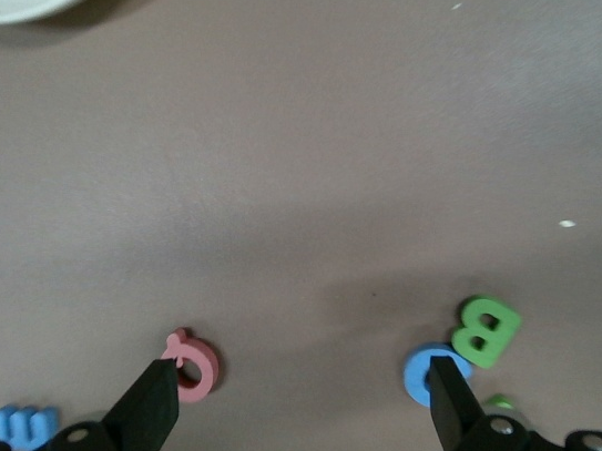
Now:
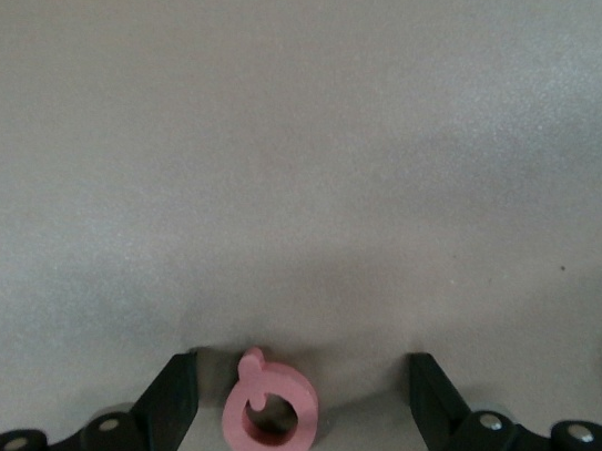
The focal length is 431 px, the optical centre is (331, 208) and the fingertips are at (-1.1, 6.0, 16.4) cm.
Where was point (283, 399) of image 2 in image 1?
[197, 361]
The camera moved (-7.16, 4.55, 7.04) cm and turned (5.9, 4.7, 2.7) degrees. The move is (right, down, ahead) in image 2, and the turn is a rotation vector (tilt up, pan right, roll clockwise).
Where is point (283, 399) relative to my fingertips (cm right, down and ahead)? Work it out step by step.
In image 1: (197, 361)
Lens distortion: small
Without the rotation = (197, 361) rotated by (-5.9, -4.7, -2.7) degrees = (159, 426)
Shift in x = 159 - 283 = -124 px
Pixels from centre = 159 - 331 = -172 px
Depth = (focal length · move right - pixels from centre · move ahead) / shift = (431 · (-7.16) - (-172) · 7.04) / (-124) = (-3085.96 - (-1210.88)) / (-124) = -1875.08 / (-124) = 15.1 cm
Right of the camera = (x - centre x) · depth / focal length = (283 - 331) · 15.1 / 431 = -1.7 cm
Down from the camera = (y - centre y) · depth / focal length = (399 - 208) · 15.1 / 431 = 6.7 cm
From the fingertips = (right, down, depth) - fingertips = (-1.7, 6.7, 15.1) - (-1.1, 6.0, 16.4) = (-0.6, 0.7, -1.3) cm
If I closed now, would that point be between the fingertips? yes
